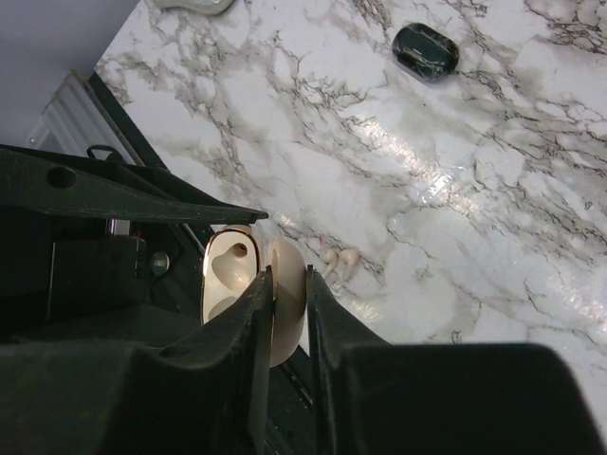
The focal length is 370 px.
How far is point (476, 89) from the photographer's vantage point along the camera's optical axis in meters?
0.34

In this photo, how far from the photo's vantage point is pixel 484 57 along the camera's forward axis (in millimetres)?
341

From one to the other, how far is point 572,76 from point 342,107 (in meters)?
0.20

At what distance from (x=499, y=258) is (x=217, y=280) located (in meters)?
0.26

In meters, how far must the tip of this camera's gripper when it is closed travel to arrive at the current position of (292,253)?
0.01

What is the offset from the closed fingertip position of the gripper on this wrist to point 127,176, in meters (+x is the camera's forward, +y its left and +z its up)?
(0.028, 0.079, 0.045)

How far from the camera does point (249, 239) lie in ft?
0.49

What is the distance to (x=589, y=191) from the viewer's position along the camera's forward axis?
0.971 feet

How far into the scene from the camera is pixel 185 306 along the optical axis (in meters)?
0.45

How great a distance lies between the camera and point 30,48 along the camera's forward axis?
1.769ft

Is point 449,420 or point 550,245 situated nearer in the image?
point 449,420

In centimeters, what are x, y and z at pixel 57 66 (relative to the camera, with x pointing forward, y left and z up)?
(57.6, 39.0, 25.5)

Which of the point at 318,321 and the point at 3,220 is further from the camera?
the point at 3,220

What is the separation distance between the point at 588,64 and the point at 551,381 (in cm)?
37.8

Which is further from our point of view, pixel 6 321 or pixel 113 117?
pixel 113 117

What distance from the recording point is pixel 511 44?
1.089 feet

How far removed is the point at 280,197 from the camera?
0.41 m

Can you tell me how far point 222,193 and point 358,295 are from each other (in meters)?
0.20

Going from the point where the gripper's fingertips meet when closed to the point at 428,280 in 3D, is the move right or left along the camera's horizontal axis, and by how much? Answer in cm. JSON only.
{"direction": "right", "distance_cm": 11.8}

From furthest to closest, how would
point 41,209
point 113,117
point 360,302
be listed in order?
point 113,117
point 360,302
point 41,209

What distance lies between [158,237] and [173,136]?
134 mm

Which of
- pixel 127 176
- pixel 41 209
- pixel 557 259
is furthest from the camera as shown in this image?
pixel 557 259

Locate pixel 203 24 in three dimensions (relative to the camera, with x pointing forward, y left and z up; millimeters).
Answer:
(490, 136, 273)

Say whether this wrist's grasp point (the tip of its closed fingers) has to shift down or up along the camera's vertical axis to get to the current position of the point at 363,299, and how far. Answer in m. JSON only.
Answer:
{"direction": "down", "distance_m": 0.048}

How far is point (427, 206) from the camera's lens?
347mm

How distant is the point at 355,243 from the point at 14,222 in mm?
279

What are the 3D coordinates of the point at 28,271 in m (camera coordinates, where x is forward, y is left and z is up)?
(0.157, 0.119, -0.018)
